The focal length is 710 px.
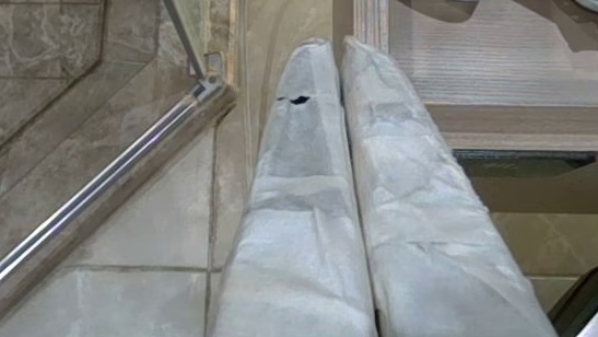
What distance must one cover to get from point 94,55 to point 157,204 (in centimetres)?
15.7

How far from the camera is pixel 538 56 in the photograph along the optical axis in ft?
1.48

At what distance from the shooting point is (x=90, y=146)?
66.2cm

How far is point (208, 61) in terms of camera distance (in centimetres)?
66.2

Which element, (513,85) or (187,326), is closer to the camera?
(513,85)

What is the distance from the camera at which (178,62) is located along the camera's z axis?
666 mm

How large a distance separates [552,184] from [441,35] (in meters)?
0.12

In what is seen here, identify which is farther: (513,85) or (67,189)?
(67,189)

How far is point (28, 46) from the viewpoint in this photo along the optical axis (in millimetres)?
692

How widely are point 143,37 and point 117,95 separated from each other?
67 mm

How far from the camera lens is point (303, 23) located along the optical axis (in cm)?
72.0

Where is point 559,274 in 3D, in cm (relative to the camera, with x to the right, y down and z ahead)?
(23.5, 9.4, 67.4)

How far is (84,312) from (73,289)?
23mm

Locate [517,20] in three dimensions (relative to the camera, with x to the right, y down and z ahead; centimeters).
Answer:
(13.8, -9.3, 45.5)

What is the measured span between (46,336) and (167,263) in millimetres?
125

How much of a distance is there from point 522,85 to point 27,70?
18.39 inches

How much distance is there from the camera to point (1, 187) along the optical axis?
66.8 centimetres

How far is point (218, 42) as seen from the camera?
67.6cm

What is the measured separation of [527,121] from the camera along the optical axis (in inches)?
13.23

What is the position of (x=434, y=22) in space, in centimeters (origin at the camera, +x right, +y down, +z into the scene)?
(8.5, -9.2, 45.3)
